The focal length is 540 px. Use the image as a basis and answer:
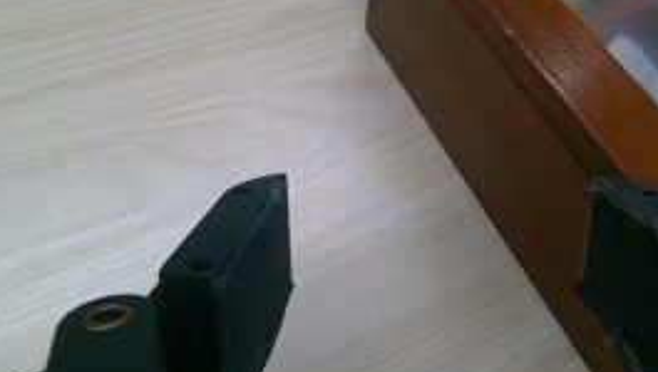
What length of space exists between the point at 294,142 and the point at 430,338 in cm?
7.9

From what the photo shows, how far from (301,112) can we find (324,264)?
2.28 inches

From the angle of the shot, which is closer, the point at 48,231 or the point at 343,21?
the point at 48,231

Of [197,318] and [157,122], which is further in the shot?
[157,122]

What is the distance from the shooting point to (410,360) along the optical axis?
0.149 metres

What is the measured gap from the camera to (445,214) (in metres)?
0.174

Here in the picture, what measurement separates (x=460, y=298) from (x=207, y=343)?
0.103m

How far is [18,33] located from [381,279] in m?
0.157

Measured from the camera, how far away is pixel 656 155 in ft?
0.383

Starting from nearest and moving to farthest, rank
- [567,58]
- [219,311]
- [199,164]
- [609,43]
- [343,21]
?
[219,311] < [567,58] < [609,43] < [199,164] < [343,21]

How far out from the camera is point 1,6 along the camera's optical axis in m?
0.213

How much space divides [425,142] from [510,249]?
0.048 metres

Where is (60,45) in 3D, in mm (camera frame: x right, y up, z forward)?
(-94, 50, 204)

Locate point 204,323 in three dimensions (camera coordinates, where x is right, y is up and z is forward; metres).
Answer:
(-0.016, -0.018, 0.073)

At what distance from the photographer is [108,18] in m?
0.212

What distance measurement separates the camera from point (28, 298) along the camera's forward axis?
156 millimetres

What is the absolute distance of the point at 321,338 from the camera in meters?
0.152

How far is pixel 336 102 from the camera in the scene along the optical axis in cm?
19.6

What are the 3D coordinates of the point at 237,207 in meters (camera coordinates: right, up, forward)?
(-0.015, -0.003, 0.091)

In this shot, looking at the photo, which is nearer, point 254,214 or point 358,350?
point 254,214

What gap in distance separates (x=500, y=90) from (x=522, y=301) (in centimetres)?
6.5

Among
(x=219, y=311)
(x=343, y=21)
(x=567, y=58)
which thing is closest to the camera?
(x=219, y=311)

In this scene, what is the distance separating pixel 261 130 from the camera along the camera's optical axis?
0.618ft
